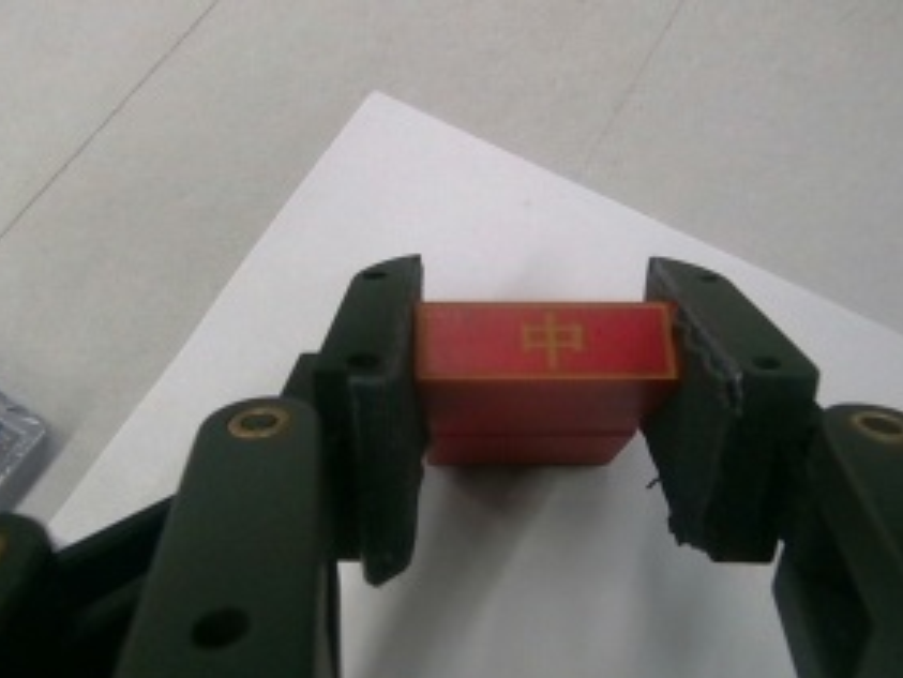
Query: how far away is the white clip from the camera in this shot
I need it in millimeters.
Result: I can't see the white clip here.
